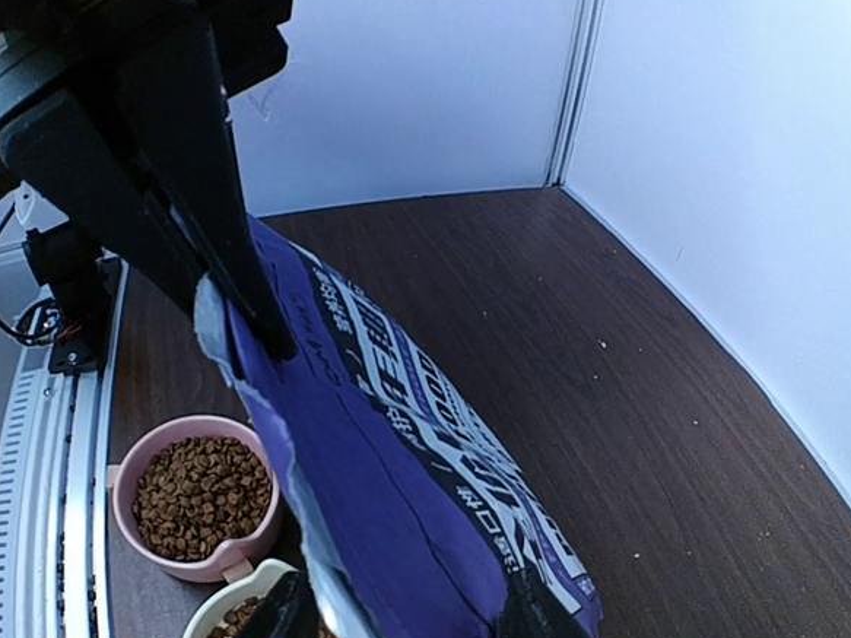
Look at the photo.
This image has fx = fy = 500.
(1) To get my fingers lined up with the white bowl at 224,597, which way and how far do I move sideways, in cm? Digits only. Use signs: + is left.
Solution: 11.5
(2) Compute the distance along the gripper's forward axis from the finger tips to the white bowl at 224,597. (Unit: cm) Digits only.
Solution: 11.5
